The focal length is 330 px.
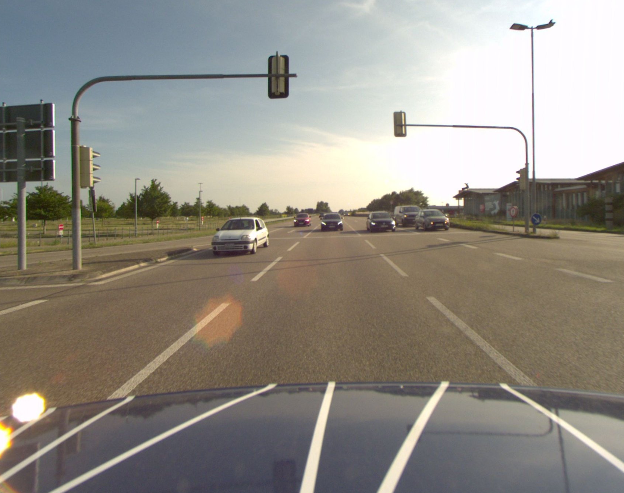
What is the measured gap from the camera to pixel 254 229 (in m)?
13.6

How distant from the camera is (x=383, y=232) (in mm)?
23386

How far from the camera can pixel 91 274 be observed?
9655 millimetres

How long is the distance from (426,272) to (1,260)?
17277mm

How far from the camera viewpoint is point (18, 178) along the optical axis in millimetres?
9652

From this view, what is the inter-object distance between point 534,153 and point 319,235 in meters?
13.6

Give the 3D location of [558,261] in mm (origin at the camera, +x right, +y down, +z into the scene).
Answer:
(7174, 433, 9344)

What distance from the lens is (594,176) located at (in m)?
45.1

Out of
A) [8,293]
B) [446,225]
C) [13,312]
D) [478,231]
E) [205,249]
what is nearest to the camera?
[13,312]

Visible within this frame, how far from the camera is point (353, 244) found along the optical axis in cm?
1623

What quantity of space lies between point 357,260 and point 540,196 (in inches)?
2550

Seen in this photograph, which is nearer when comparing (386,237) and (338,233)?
(386,237)

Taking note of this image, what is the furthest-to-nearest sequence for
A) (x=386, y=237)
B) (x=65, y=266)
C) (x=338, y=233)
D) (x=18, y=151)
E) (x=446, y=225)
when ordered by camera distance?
(x=338, y=233) → (x=446, y=225) → (x=386, y=237) → (x=65, y=266) → (x=18, y=151)

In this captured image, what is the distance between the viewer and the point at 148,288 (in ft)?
26.9

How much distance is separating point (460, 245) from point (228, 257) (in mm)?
9673

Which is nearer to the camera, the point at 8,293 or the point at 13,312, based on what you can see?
the point at 13,312

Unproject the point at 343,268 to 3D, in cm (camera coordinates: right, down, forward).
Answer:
(98, 63, 983)

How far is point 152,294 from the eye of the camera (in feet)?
24.8

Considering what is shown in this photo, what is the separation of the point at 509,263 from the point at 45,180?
1342 cm

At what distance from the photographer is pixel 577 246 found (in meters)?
12.6

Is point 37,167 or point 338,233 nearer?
point 37,167

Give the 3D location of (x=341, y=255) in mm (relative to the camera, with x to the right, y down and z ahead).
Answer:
(1197, 299, 12691)

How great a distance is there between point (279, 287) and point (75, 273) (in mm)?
5910
